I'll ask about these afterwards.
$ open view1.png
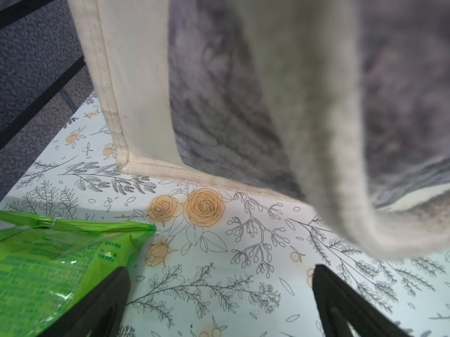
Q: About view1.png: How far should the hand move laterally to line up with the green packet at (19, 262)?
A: Left: 114 mm.
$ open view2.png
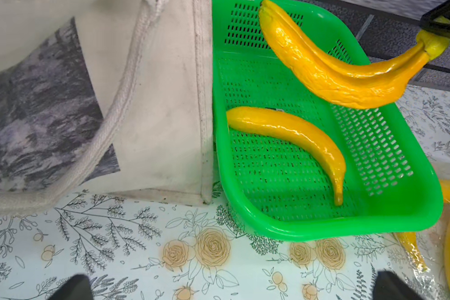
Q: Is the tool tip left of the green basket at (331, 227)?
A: Yep.
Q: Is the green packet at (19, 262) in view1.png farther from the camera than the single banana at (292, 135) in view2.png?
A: Nope.
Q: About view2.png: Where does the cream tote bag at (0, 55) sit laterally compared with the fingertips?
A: Left: 93 mm.
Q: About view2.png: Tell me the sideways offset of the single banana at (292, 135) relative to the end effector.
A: Right: 91 mm.
